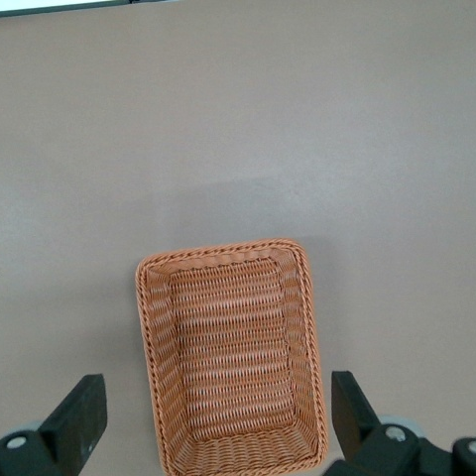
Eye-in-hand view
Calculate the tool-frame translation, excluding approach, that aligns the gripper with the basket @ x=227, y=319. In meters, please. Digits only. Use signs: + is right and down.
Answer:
-0.01, 0.12
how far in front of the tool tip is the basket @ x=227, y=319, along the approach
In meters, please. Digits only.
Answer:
0.42
